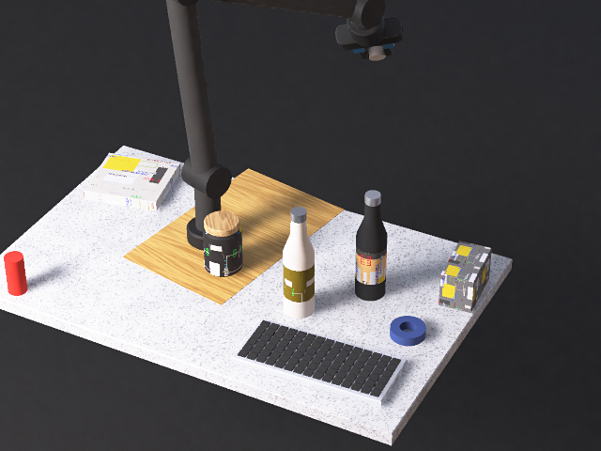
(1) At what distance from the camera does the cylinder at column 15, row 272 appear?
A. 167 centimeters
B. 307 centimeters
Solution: B.
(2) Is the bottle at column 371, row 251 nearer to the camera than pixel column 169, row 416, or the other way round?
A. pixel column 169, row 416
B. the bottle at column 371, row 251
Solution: B.
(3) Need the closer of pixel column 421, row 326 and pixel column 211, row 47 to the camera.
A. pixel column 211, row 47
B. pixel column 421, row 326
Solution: B.
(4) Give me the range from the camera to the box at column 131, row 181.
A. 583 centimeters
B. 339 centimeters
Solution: B.
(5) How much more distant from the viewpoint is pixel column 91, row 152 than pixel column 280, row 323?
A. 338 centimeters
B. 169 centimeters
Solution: B.
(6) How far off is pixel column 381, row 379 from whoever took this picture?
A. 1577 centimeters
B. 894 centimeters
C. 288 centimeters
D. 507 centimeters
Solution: C.
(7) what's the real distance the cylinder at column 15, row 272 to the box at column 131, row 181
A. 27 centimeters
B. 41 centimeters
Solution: B.
